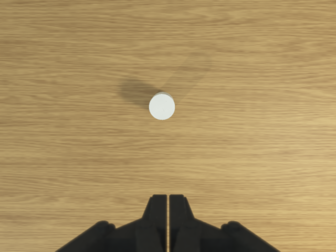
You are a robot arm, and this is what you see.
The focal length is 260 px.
From where the picture was taken, the cylinder at (162, 106) is about 32.1 centimeters away.
The photo places the spot at pixel (5, 3) at a depth of 33.8 centimeters.
In the real scene, the spot at pixel (5, 3) and the cylinder at (162, 106) are separated by 24.3 centimeters, point to point.
Relative to the camera, the spot at pixel (29, 147) sits at a depth of 37.4 centimeters.
In this image, the depth of the spot at pixel (18, 222) is roughly 39.6 centimeters.
The estimated depth of the spot at pixel (142, 67) from the camera is 35.3 centimeters.
The range from the camera to the spot at pixel (283, 135) is 37.2 centimeters.
The spot at pixel (247, 170) sits 38.2 centimeters from the camera.
